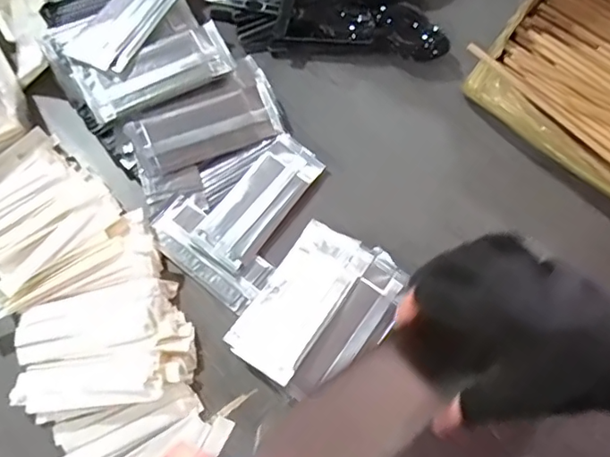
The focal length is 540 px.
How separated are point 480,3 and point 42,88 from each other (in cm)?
43.7

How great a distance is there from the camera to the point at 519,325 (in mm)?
290

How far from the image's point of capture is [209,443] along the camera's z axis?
1.226 ft

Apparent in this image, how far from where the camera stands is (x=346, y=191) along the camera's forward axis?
0.463m

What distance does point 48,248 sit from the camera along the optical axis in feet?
1.316

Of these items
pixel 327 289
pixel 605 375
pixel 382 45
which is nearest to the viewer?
pixel 605 375

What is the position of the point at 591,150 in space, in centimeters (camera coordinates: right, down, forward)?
(23.0, -6.2, 42.9)

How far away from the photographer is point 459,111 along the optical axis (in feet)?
1.599

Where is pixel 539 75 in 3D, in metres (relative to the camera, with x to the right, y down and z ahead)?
(0.198, -0.129, 0.453)

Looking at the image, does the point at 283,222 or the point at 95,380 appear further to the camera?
the point at 283,222

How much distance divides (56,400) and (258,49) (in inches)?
13.93

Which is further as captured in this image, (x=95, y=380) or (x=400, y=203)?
(x=400, y=203)

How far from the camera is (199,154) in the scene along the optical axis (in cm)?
46.3

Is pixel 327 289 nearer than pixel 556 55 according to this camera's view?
Yes

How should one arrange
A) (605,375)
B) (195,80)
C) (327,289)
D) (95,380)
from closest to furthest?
(605,375) < (95,380) < (327,289) < (195,80)

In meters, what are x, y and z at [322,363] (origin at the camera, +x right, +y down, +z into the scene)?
(0.013, 0.098, 0.391)

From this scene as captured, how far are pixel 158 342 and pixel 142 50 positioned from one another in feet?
0.796

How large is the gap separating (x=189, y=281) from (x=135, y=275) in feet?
0.142

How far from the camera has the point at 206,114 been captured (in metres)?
0.469

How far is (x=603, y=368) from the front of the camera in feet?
0.912

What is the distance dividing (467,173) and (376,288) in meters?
0.130

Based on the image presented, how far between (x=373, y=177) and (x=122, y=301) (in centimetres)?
22.6

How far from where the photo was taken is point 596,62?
46.1 centimetres
